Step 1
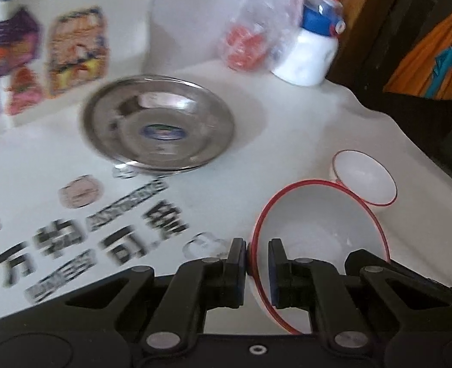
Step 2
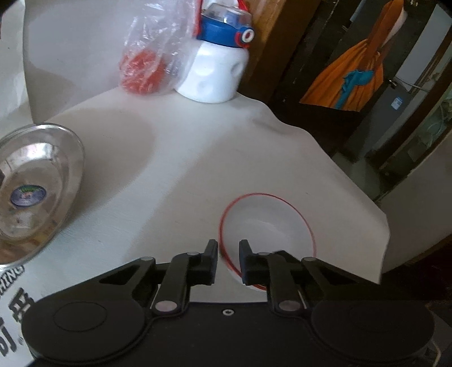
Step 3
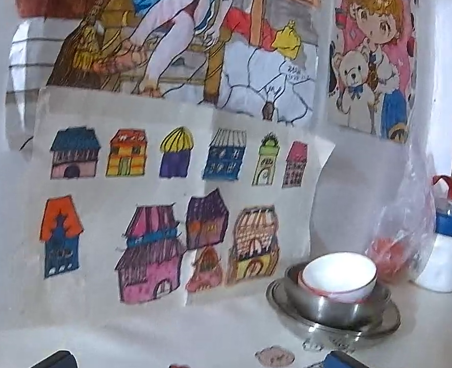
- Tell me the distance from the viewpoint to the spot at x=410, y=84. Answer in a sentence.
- The camera's distance to the spot at x=410, y=84 comes out to 24.9 in.
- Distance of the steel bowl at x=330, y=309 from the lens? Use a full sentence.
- Measured from the camera, the steel bowl at x=330, y=309 is 14.4 in away.
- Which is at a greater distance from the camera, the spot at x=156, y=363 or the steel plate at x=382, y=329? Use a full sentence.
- Of the spot at x=156, y=363 and the steel plate at x=382, y=329, the one sitting further away is the steel plate at x=382, y=329.
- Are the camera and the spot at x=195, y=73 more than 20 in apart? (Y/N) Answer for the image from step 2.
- N
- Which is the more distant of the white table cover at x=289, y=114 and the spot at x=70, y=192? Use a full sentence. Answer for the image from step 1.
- Out of the white table cover at x=289, y=114 and the spot at x=70, y=192, the one further from the camera is the white table cover at x=289, y=114.
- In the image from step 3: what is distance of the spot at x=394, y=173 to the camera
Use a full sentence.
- From where the picture was taken, the spot at x=394, y=173 is about 25.2 in away.
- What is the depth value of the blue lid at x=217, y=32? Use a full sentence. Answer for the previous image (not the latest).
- The distance from the camera to the blue lid at x=217, y=32 is 8.5 in.
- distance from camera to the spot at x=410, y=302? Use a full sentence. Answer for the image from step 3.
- In camera coordinates, the spot at x=410, y=302 has a depth of 20.0 in.
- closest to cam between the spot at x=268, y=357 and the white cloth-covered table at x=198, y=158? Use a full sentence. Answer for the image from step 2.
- Comparing the spot at x=268, y=357 and the white cloth-covered table at x=198, y=158, the smaller distance from the camera belongs to the spot at x=268, y=357.
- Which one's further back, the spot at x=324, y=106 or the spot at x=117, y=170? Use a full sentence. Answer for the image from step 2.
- Measured from the camera, the farther of the spot at x=324, y=106 and the spot at x=117, y=170 is the spot at x=324, y=106.
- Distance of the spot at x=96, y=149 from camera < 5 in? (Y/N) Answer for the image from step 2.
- N
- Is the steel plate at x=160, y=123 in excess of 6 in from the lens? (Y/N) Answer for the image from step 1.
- Y
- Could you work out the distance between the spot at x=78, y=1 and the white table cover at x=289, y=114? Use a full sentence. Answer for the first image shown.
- The actual distance between the spot at x=78, y=1 and the white table cover at x=289, y=114 is close to 12.6 in.
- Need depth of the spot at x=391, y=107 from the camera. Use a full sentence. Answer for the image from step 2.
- The spot at x=391, y=107 has a depth from the camera of 44.6 in.
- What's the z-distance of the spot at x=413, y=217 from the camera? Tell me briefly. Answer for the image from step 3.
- The spot at x=413, y=217 is at a depth of 21.3 in.
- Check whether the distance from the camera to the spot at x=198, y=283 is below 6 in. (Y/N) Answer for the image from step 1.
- Y
